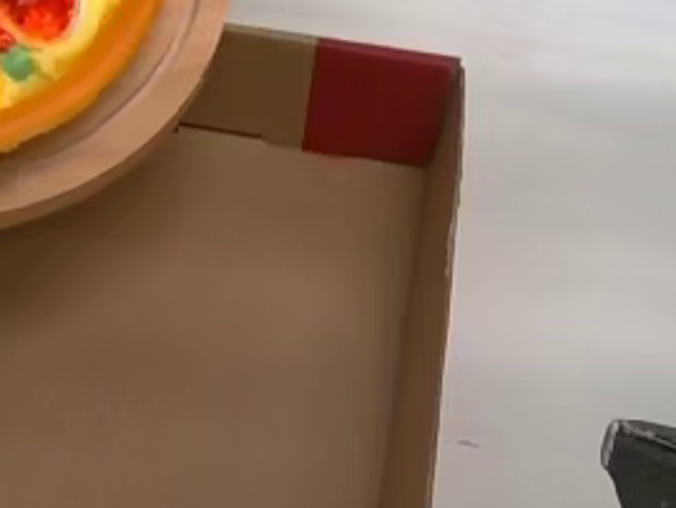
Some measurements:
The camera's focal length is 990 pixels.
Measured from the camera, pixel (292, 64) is 34.4 cm away.
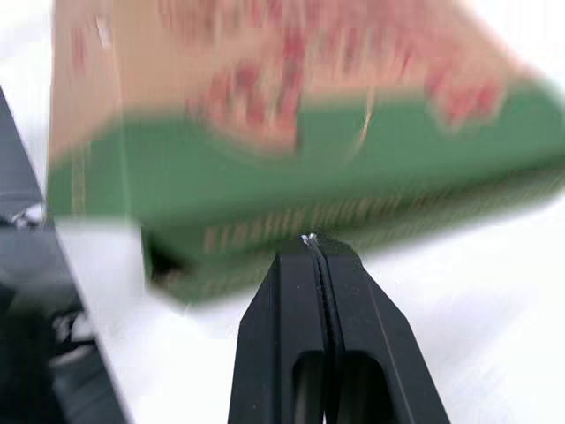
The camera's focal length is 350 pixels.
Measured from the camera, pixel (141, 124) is 11.9 cm away.
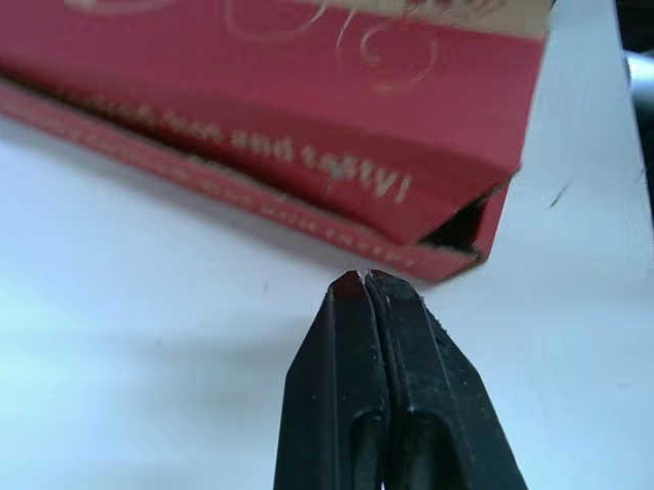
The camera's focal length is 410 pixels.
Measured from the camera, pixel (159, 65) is 11.6 cm away.
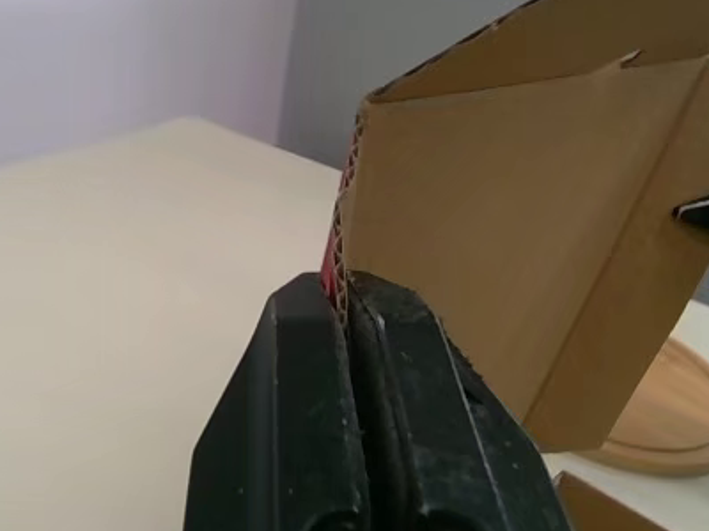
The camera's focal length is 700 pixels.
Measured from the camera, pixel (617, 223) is 27.4 cm away.
